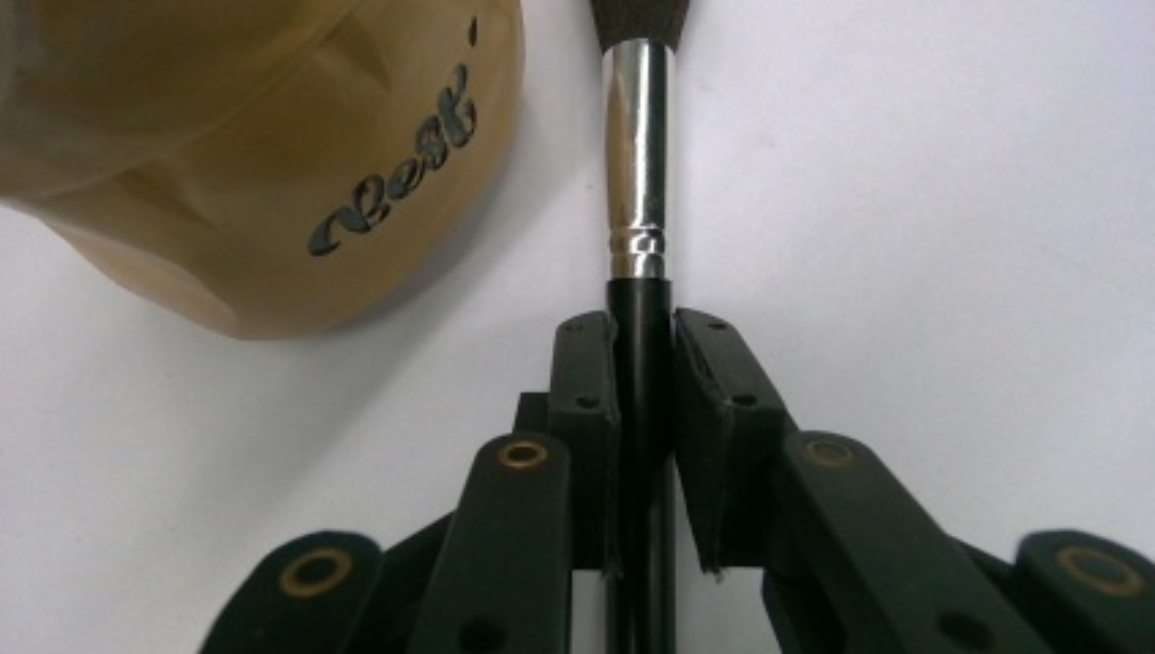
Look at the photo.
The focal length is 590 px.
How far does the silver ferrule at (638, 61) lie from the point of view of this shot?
98 millimetres or so.
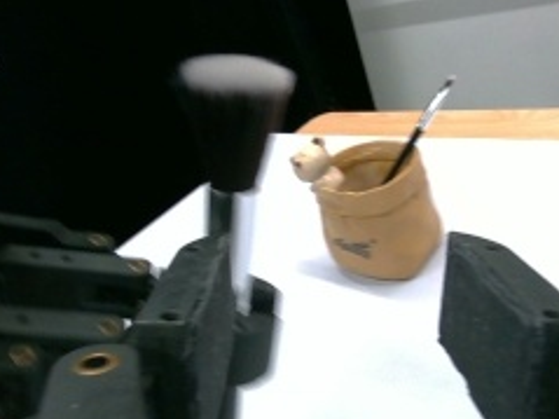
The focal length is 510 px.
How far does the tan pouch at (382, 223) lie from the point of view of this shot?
327 millimetres or so.
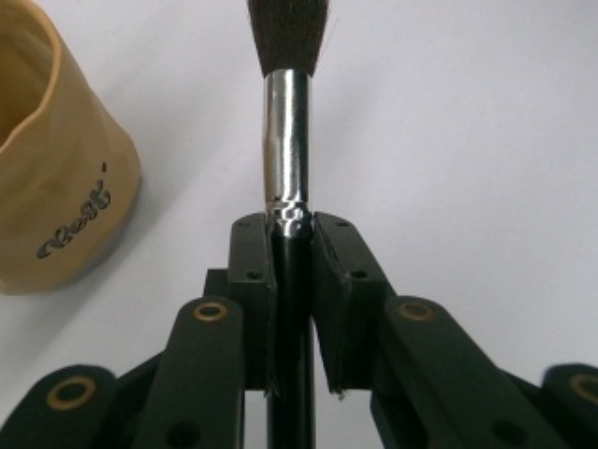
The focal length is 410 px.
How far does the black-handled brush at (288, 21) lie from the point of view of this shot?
93 millimetres or so.
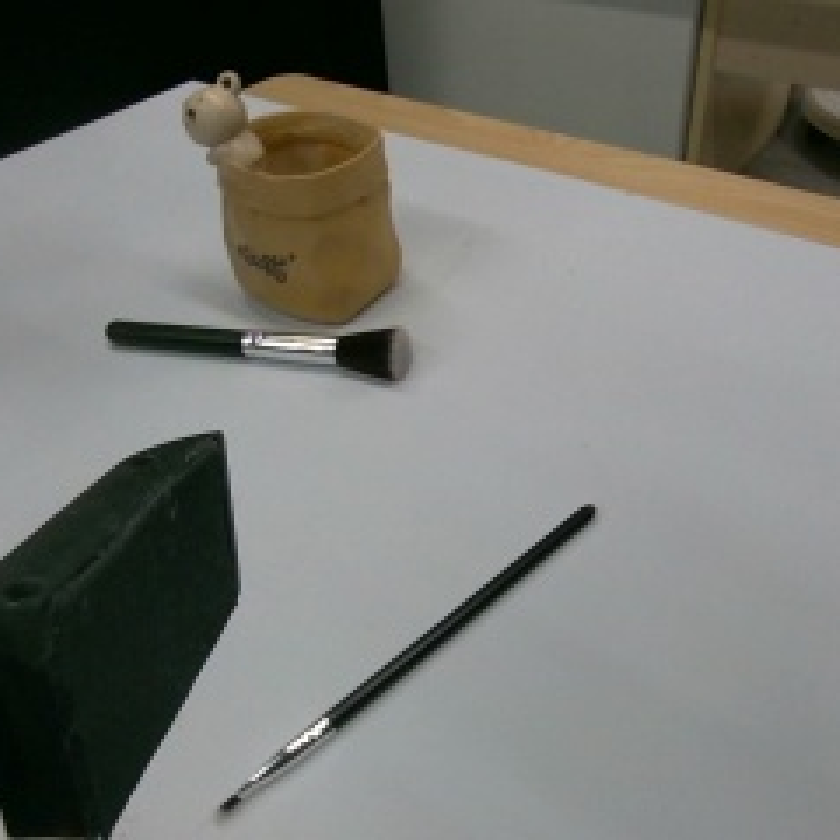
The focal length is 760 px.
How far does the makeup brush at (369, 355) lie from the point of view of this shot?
326 millimetres or so.
